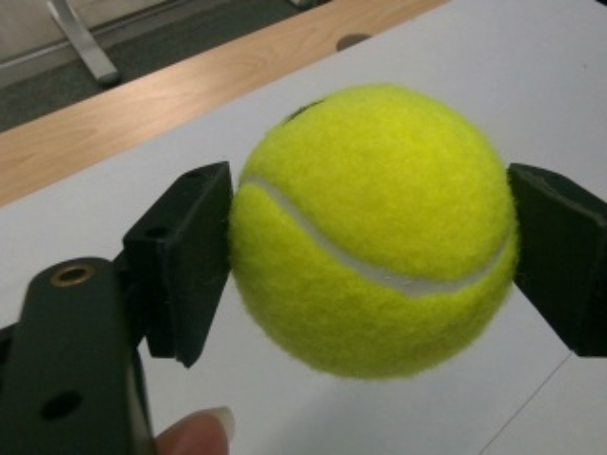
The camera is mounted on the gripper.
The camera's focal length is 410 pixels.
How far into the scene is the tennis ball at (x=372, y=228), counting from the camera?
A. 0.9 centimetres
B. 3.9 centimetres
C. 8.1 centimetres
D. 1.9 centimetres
C. 8.1 centimetres
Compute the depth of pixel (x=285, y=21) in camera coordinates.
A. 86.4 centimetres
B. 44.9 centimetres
B. 44.9 centimetres
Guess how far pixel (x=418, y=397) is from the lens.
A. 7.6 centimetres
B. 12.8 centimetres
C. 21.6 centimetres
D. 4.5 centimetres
C. 21.6 centimetres
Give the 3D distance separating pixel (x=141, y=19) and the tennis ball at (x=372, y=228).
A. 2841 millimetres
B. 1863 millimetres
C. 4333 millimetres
B. 1863 millimetres
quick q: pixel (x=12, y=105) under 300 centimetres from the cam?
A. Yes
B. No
A. Yes
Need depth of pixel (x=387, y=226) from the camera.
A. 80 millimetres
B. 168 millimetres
A. 80 millimetres
